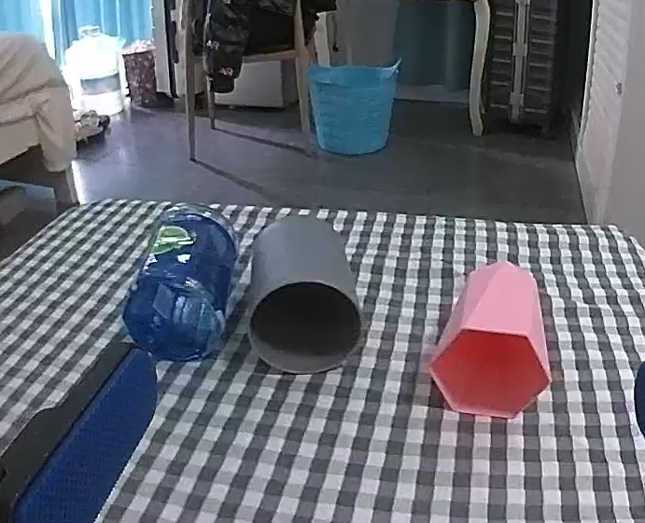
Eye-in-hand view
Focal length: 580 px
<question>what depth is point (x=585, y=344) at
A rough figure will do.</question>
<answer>14 inches</answer>
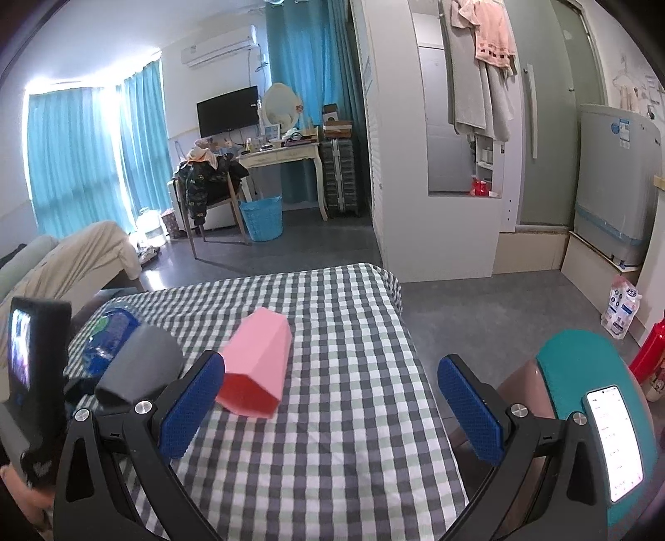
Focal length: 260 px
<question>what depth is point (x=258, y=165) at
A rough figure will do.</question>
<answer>80 inches</answer>
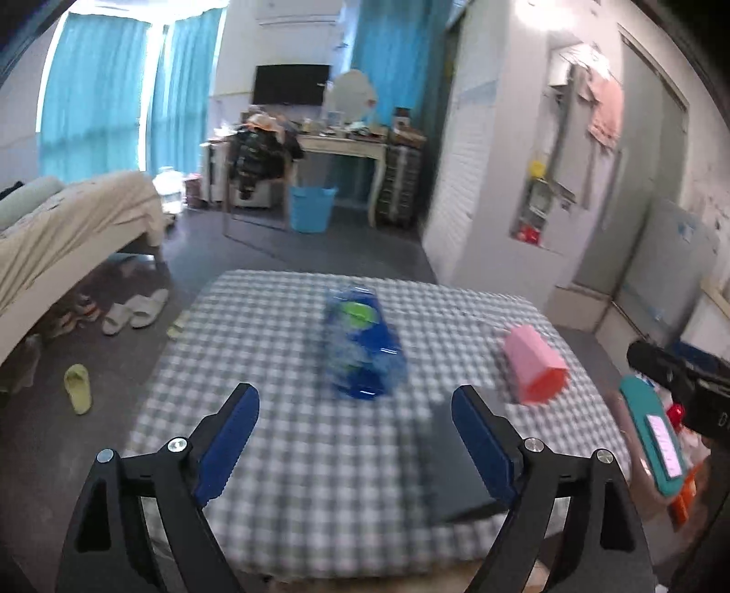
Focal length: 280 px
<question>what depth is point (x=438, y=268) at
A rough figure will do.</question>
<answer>61 inches</answer>
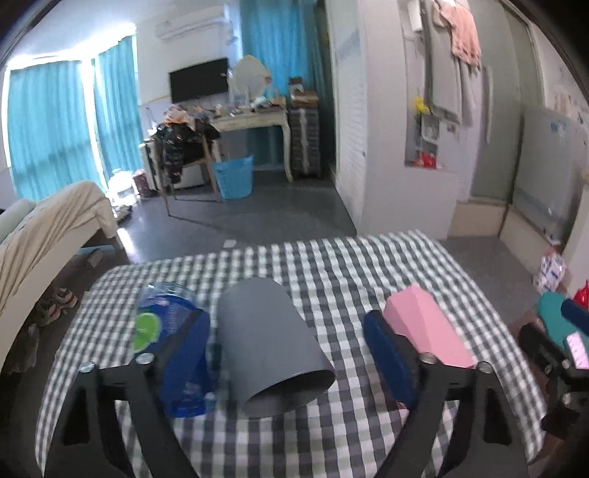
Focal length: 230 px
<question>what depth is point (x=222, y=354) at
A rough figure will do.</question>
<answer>8 inches</answer>
